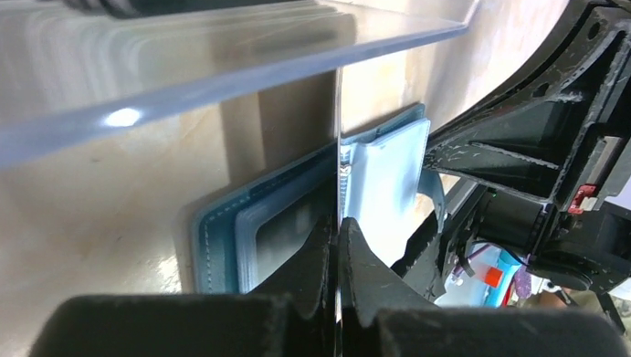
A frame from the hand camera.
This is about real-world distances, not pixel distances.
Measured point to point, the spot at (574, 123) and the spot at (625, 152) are 2.6 centimeters apart.
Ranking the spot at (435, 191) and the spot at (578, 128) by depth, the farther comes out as the spot at (435, 191).
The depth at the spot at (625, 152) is 18.0 centimeters.
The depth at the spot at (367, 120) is 18.6 centimeters.
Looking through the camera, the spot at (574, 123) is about 19.1 centimeters away.
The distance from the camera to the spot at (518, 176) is 22.3 centimeters.
